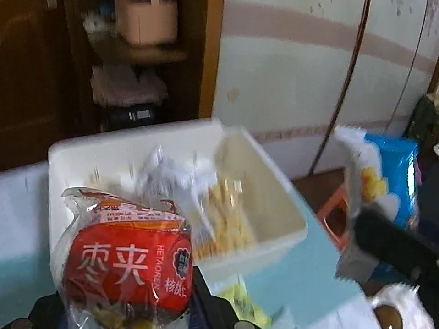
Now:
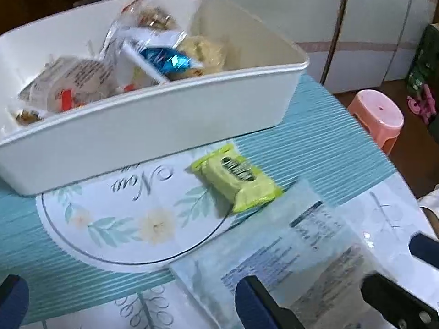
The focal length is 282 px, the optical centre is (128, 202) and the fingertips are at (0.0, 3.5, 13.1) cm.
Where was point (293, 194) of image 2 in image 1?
[278, 324]
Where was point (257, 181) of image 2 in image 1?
[257, 317]
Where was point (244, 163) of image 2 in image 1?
[248, 301]
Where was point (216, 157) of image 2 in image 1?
[229, 293]
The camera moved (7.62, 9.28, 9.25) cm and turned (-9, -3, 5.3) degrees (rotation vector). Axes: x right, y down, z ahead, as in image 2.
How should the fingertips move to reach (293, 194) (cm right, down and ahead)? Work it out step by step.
Same point in image 1: (278, 324)
Lens distortion: too large to triangulate
Depth by eye ~ 19.6 cm
Right of the camera ~ 13.0 cm
Down from the camera ~ -0.6 cm
From the fingertips = (right, down, depth) - fingertips = (13.0, -0.6, 19.6) - (0.0, 3.5, 13.1) = (13.0, -4.1, 6.5) cm
Between the fingers? no
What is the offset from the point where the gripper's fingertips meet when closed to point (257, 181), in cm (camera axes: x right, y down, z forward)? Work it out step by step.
Same point in image 1: (257, 317)
Lens distortion: too large to triangulate
Depth by eye ~ 20.8 cm
Right of the camera ~ 10.3 cm
Down from the camera ~ -1.7 cm
From the fingertips = (right, down, depth) - fingertips = (10.3, -1.7, 20.8) - (0.0, 3.5, 13.1) = (10.3, -5.2, 7.7) cm
Between the fingers? no
